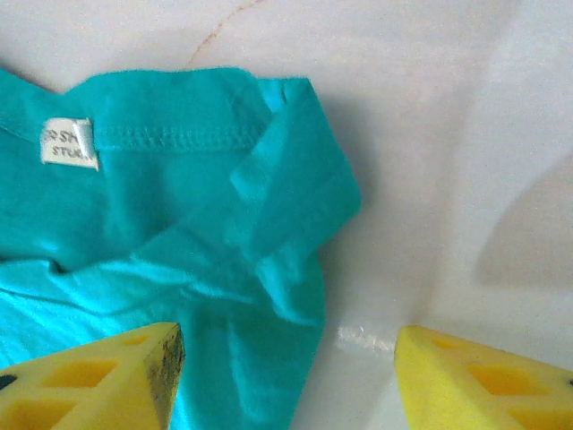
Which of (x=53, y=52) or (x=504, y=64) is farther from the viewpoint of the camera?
(x=53, y=52)

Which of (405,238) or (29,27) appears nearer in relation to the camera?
(405,238)

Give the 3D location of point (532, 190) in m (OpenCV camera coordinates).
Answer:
(0.057, -0.006, 0.080)

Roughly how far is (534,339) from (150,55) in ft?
0.465

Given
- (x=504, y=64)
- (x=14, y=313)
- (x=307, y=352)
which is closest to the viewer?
(x=504, y=64)

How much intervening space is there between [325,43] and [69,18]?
0.106 metres

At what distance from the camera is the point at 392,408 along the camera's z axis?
10.8cm

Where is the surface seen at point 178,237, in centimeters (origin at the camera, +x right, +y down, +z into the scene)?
(-3.2, 0.7, 10.5)

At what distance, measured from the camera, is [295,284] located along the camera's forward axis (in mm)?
93

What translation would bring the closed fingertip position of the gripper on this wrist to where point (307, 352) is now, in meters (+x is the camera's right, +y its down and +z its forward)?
(0.005, 0.006, 0.008)

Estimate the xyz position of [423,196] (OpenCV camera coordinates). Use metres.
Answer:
(0.036, -0.005, 0.091)

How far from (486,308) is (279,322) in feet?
0.180

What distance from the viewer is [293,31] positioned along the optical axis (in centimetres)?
9.7

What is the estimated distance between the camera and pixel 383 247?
0.323ft

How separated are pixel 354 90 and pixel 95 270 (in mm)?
98

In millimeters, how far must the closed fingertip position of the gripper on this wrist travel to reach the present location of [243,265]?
24

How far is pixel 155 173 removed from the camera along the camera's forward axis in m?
0.112

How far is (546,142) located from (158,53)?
11.6 cm

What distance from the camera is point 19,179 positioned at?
0.447ft

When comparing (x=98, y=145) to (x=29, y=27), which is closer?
(x=98, y=145)

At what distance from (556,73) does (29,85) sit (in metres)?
0.176

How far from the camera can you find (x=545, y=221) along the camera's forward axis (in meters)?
0.080

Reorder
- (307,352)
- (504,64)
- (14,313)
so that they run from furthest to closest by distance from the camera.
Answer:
(14,313), (307,352), (504,64)

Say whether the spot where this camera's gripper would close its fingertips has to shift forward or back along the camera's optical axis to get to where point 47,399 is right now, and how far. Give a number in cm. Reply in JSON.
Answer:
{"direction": "back", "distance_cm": 3.5}

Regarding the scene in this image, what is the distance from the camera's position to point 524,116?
7.8 centimetres

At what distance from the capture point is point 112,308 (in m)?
0.113

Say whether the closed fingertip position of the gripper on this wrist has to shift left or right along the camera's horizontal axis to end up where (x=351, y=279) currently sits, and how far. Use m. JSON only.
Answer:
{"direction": "right", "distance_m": 0.018}
